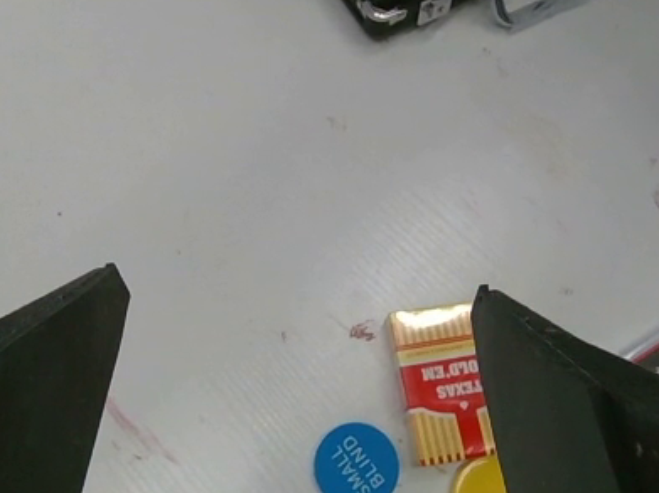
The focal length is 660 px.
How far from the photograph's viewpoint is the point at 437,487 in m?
0.40

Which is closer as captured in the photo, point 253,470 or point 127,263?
point 253,470

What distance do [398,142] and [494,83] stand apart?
9.1 cm

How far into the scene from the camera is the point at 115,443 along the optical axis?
0.39 meters

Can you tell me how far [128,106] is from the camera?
0.47 m

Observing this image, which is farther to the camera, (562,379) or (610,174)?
(610,174)

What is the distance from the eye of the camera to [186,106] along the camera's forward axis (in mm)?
473

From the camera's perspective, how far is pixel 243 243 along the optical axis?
0.44m

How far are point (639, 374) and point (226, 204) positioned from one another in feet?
1.22

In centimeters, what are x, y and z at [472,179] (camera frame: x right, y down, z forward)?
(10.0, -4.8, 46.5)

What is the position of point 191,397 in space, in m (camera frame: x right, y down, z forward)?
(-0.085, 0.092, 0.404)

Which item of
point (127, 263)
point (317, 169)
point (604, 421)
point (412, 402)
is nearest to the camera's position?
point (604, 421)

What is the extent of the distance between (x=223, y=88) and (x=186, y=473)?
26.6 centimetres

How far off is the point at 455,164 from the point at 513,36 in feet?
0.41

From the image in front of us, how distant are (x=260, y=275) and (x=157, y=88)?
16.3 cm

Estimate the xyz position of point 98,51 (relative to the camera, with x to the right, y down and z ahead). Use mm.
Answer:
(-173, -147, 485)

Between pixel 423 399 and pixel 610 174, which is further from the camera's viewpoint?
pixel 610 174

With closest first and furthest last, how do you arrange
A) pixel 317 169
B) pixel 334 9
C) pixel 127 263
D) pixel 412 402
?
pixel 412 402, pixel 127 263, pixel 317 169, pixel 334 9

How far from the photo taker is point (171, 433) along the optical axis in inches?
15.62

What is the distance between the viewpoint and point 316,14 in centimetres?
50.6

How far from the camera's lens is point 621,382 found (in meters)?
0.09

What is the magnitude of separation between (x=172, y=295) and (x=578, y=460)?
35.8cm

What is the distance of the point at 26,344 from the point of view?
0.349 ft
